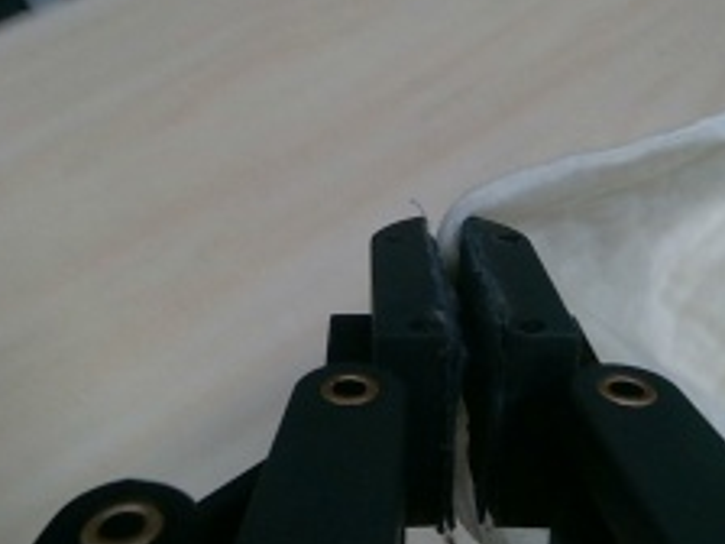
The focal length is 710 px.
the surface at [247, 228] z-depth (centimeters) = 25.1
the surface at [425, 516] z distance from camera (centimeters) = 8.4
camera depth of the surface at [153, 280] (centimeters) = 24.3
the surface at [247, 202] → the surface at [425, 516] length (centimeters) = 18.8
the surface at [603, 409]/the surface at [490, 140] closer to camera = surface at [603, 409]
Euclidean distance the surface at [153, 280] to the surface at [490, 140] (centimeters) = 13.2
